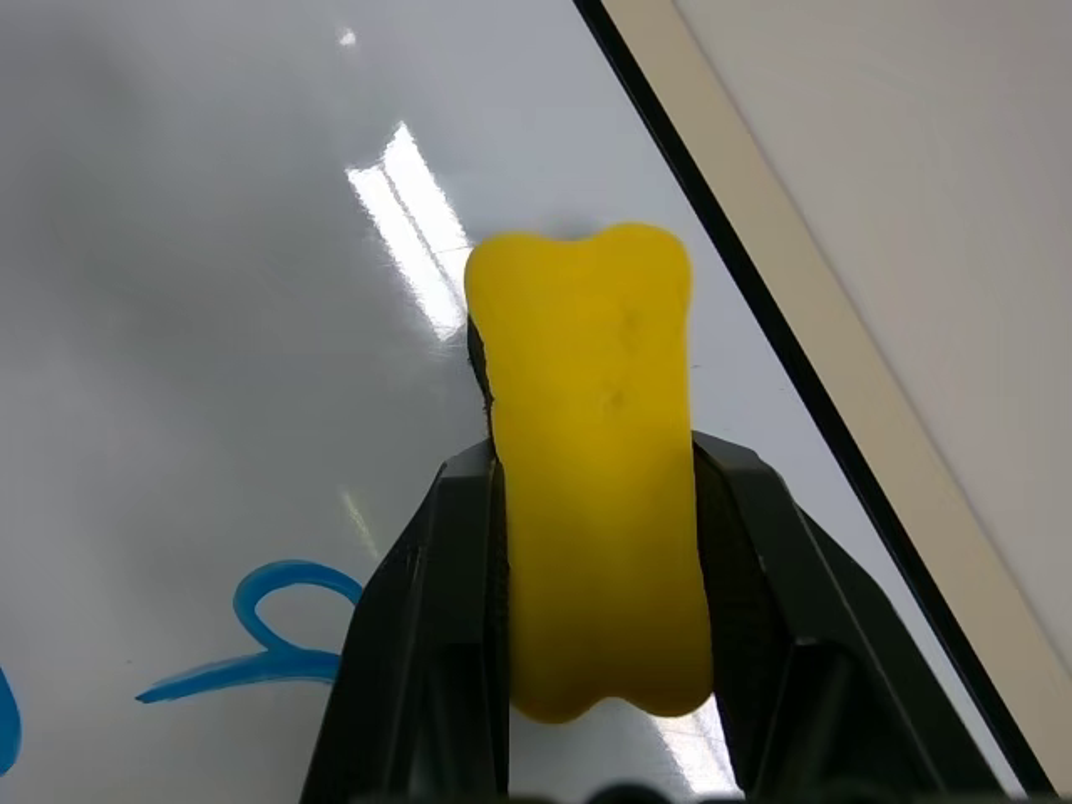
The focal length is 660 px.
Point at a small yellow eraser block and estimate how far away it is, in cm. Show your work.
Position in the image: (578, 319)
Endpoints: (575, 241), (601, 697)
Size in the image = √((601 - 575)² + (697 - 241)²) = 457 px
Actual size ≈ 6.0 cm
Distance from the camera = focal length × actual size / size in the image = 660 × 6.0 / 457 = 8.7 cm
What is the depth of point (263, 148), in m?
0.118
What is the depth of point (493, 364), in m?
0.090
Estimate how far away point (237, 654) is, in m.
0.112
